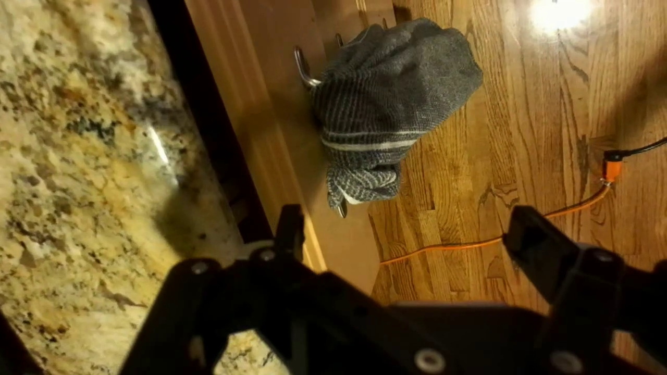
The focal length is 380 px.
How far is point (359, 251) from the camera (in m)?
0.325
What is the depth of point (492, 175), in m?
1.053
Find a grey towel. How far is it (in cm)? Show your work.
Position in the image: (402, 77)
Edge pixels: (327, 67), (419, 137)
Span in the image = sqrt((419 - 327)^2 + (137 - 67)^2) = 116 px
True span: about 9.3 cm
Distance = focal length * true span / span in the image = 380 * 9.3 / 116 = 30.5 cm
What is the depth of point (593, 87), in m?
0.900
